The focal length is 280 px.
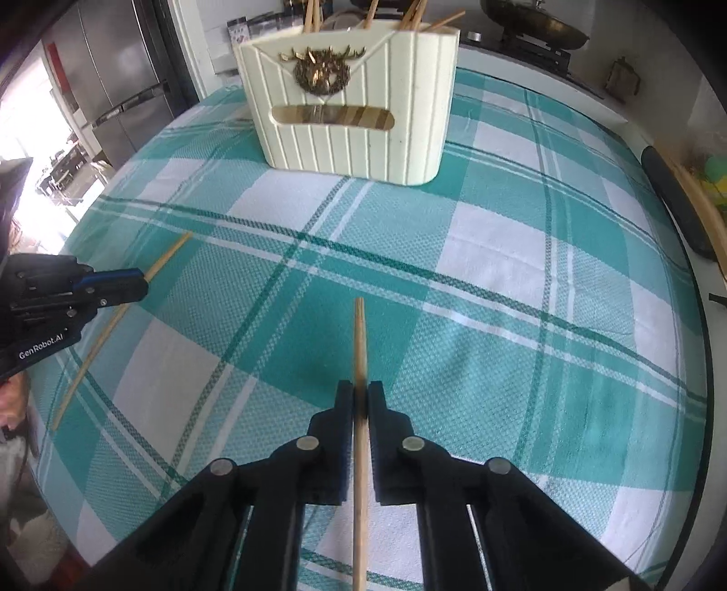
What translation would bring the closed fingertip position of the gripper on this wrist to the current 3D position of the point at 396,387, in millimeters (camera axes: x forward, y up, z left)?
(10, -1, -19)

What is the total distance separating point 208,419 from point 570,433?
21.0 cm

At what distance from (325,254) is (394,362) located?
0.082 meters

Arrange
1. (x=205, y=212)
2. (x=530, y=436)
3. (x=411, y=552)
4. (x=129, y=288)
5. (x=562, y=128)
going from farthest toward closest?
(x=562, y=128) → (x=205, y=212) → (x=129, y=288) → (x=530, y=436) → (x=411, y=552)

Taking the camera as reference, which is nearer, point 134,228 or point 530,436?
point 530,436

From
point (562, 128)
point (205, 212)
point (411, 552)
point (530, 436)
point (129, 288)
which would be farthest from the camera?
point (562, 128)

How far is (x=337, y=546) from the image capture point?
0.103m

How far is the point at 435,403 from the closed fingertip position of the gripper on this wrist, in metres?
0.040

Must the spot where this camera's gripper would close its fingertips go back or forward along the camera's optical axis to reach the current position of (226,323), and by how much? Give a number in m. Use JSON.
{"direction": "forward", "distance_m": 0.030}

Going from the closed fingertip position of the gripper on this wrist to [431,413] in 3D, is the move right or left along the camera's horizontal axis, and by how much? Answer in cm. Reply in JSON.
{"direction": "right", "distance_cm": 3.6}

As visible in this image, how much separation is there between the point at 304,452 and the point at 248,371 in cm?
9.0

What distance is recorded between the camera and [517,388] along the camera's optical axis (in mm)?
133

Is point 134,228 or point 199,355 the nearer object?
point 199,355

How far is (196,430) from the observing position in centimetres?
13.0

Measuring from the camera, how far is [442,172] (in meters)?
0.210

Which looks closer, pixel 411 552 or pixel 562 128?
pixel 411 552

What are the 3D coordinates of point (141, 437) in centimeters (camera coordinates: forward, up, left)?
(12.7, -8.0, 14.1)

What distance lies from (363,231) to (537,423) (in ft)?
0.534

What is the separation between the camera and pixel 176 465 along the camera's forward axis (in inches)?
4.75

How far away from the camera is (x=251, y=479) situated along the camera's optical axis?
61 millimetres

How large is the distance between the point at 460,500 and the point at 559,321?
150mm

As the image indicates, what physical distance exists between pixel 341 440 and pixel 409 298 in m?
0.102

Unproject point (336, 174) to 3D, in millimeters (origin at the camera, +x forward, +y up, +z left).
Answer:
(213, 117, 18)

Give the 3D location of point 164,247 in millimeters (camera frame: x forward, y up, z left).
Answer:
(194, 58, 167)

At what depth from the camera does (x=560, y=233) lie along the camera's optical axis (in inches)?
7.03

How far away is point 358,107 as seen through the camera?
14.8cm

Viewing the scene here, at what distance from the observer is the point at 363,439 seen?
0.380 ft
